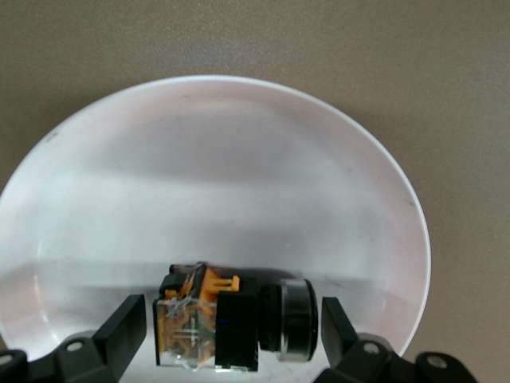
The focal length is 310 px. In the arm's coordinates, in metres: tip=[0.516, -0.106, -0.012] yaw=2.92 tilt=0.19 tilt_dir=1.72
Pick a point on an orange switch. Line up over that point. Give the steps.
Orange switch: at (211, 323)
Spot straight below the gripper: (236, 305)
Offset right in the picture ≈ -0.010 m
Offset up in the picture ≈ 0.018 m, after correcting for the viewing angle (in raw pixels, the point is below the landing spot)
Picture right, in the arm's axes = (cos(yaw), sin(yaw)) = (cos(2.92), sin(2.92)) = (-0.976, 0.220)
Picture up, in the arm's axes = (-sin(yaw), cos(yaw)) = (-0.220, -0.976)
Move = offset right × picture right + offset up × picture up = -0.010 × (-0.976, 0.220) + 0.018 × (-0.220, -0.976) = (0.006, -0.020) m
New position = tip + move = (0.516, -0.106) + (0.006, -0.020) = (0.522, -0.126) m
Length of the move = √(0.006² + (-0.020)²) = 0.021 m
Lined up before moving (within 0.02 m)? 0.021 ≥ 0.02, so no
